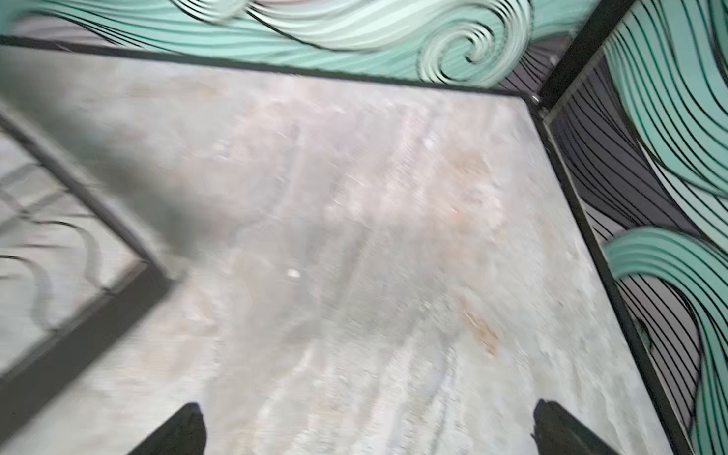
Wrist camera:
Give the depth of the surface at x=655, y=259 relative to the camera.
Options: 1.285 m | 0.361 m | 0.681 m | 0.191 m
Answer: 0.361 m
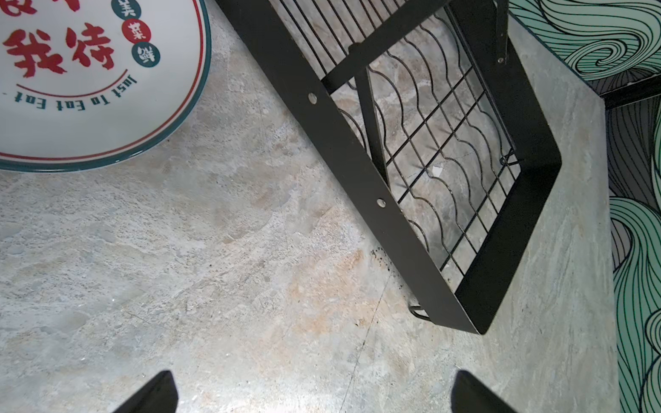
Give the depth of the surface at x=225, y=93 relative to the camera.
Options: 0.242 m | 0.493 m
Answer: 0.242 m
